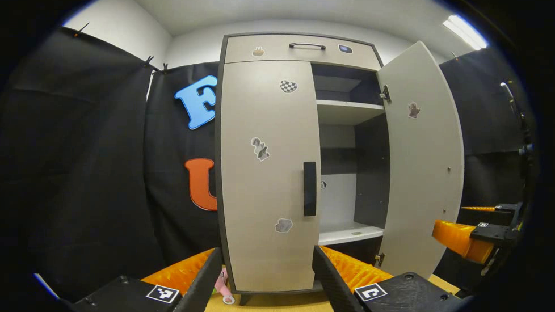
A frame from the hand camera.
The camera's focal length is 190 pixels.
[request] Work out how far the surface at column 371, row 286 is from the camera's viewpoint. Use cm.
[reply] Roughly 6.0 centimeters from the viewpoint.
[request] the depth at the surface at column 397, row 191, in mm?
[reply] About 413 millimeters.
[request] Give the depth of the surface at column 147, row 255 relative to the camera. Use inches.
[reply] I'd estimate 23.7 inches.
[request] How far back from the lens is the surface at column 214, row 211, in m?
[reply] The depth is 0.841 meters.
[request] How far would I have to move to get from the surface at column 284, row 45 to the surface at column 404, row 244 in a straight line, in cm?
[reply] Estimated: 71.8 centimeters.
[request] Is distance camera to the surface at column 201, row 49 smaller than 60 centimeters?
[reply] No
